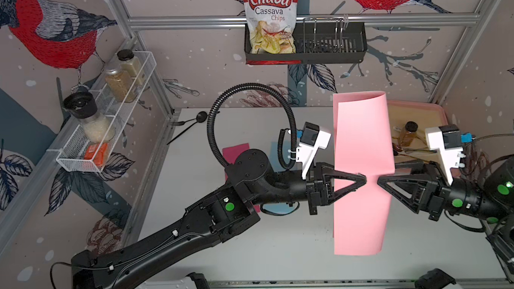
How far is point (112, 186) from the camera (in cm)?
87.8
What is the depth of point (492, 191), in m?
0.410
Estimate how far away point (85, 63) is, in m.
0.787
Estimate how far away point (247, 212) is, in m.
0.481
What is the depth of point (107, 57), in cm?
87.7
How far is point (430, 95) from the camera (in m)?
1.237
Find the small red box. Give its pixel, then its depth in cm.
(98, 155), 66.4 cm
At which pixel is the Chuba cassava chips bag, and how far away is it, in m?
(270, 4), 0.833 m
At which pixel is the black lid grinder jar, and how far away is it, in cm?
(82, 105), 65.0 cm
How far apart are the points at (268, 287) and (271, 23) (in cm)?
78.0
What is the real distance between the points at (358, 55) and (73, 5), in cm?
84.4
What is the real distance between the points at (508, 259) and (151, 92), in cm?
121.1
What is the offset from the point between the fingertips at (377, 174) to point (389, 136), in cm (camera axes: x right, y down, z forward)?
0.9, -6.9, -3.7
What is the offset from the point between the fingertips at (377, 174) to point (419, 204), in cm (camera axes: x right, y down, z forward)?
5.2, 4.0, -4.9
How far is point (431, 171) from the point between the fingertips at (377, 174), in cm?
8.6
